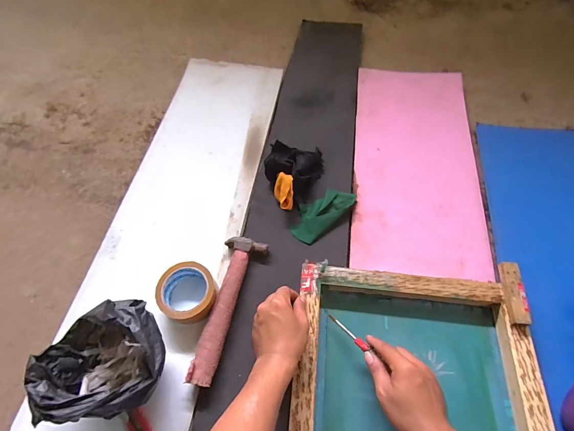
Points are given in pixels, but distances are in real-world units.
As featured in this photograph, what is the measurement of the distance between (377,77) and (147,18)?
751mm

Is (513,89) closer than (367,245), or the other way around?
(367,245)

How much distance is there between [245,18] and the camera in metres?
1.045

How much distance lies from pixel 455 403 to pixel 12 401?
2.321 feet

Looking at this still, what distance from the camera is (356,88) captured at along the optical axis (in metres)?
0.834

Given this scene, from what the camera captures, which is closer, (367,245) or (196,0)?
(367,245)

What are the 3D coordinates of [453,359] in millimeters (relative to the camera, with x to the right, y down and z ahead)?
(276, 240, 540)

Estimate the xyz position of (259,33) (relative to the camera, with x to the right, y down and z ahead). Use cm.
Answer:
(-8.9, -57.9, 103.0)

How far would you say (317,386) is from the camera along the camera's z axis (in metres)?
0.528

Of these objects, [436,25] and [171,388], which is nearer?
[171,388]

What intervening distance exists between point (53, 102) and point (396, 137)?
2.910ft

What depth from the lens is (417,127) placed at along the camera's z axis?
783 millimetres

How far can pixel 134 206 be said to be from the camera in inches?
27.32

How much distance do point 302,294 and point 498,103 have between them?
73.3 centimetres

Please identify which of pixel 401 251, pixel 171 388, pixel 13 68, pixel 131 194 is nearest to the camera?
pixel 171 388

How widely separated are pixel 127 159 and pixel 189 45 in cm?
42.9

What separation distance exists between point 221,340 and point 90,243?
14.12 inches

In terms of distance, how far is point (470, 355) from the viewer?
539mm

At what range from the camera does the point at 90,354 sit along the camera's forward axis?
19.81 inches

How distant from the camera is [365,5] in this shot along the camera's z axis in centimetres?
106.4

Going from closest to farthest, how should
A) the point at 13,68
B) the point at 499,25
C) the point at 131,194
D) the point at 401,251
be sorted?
1. the point at 401,251
2. the point at 131,194
3. the point at 13,68
4. the point at 499,25

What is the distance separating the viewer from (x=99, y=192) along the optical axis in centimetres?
72.7

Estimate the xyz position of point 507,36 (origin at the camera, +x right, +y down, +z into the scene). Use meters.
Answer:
(0.669, -0.543, 0.983)
